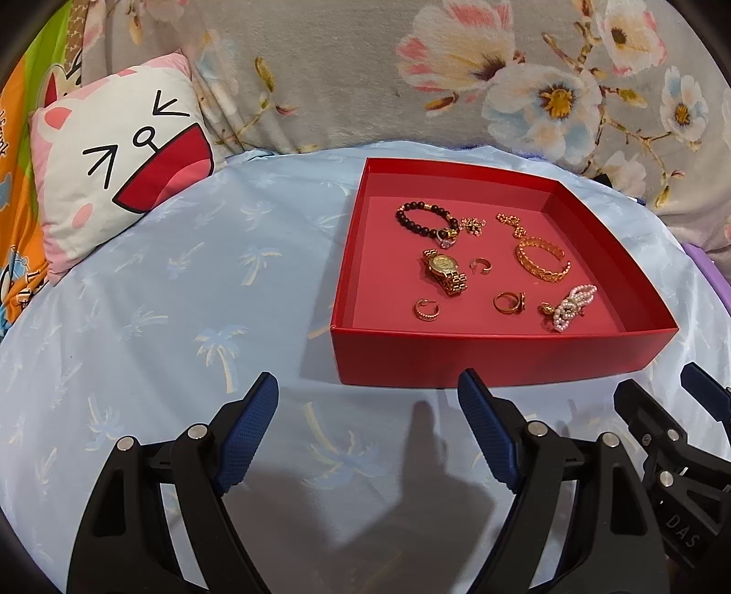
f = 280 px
is point 267,293 behind point 442,426 depth-wise -> yes
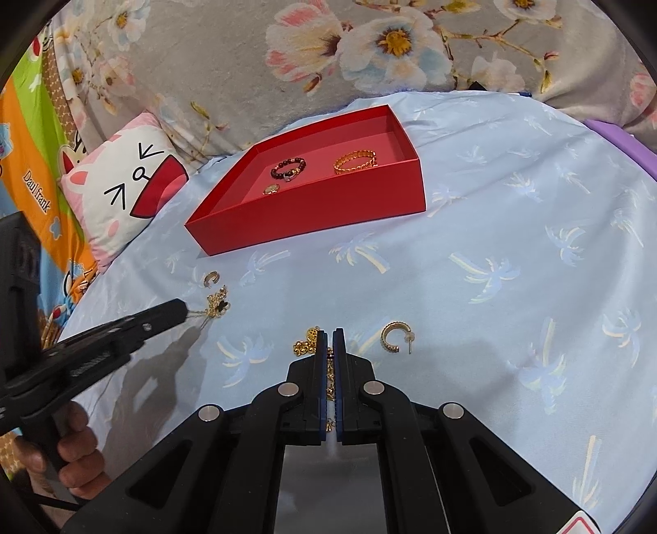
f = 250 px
is point 263,183 behind point 210,257 depth-wise -> yes
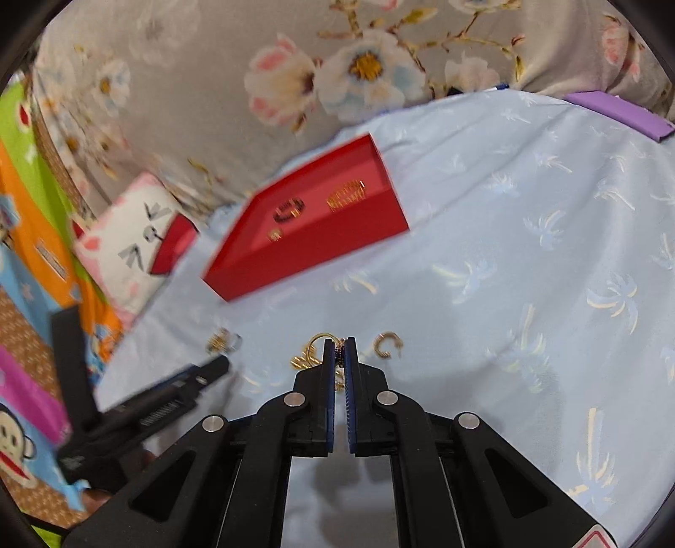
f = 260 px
is point 168,389 behind point 230,162 depth-wise -> no
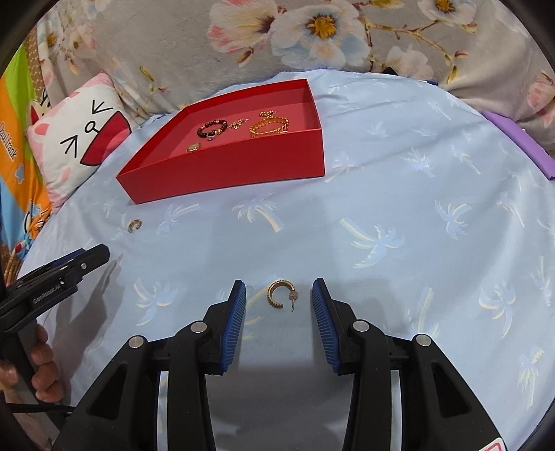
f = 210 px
is point 119,193 behind point 175,219 depth-wise -> yes
